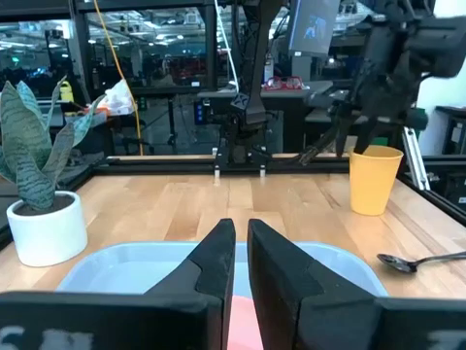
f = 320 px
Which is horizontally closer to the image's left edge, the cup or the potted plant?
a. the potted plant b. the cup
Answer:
a.
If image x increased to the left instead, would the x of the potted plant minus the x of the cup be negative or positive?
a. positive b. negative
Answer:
a.
